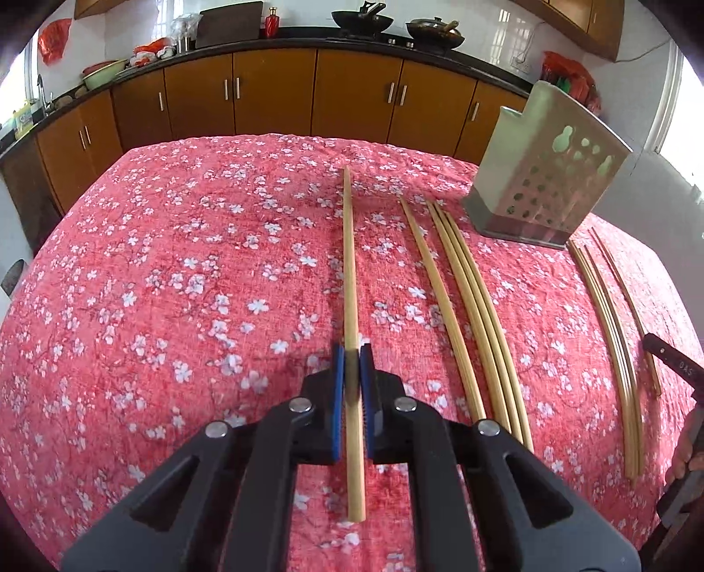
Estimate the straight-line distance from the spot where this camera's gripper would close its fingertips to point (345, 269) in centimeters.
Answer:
5.6

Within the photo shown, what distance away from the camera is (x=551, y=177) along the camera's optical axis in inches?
6.31

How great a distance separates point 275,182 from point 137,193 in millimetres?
148

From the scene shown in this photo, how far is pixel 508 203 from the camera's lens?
7.39 inches

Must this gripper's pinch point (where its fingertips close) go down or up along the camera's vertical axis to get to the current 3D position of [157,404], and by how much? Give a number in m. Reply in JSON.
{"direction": "down", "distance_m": 0.022}

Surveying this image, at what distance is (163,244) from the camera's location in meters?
0.160

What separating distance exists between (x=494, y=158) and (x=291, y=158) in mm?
194

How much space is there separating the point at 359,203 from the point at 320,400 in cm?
17.2

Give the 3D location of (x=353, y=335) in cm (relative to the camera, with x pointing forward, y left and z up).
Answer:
(13.5, -0.1, -2.4)

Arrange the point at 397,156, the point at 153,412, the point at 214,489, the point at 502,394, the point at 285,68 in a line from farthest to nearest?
the point at 285,68
the point at 397,156
the point at 502,394
the point at 153,412
the point at 214,489

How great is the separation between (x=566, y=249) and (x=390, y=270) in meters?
0.231

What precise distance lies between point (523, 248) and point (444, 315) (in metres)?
0.135

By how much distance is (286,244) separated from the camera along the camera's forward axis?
0.175m

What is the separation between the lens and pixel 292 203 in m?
0.203

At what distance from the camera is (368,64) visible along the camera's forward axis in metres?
0.884

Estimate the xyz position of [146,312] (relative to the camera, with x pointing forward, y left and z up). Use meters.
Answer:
(0.127, 0.122, -0.015)

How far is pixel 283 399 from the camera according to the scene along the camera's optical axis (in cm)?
11.4

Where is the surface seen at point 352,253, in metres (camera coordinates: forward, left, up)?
(0.172, -0.001, 0.022)

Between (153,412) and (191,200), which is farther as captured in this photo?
(191,200)

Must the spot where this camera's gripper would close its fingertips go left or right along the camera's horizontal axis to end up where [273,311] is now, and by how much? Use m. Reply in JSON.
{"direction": "left", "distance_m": 0.041}

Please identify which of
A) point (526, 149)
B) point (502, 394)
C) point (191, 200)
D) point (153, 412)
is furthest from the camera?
point (191, 200)

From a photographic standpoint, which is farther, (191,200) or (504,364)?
(191,200)

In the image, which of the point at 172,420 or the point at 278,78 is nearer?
the point at 172,420

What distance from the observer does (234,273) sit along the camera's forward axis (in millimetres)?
154

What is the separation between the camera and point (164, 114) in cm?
91.6

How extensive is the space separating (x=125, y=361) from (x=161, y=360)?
0.086 ft

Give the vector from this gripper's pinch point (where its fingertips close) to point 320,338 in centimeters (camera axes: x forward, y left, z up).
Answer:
(0.6, 1.5, 0.9)
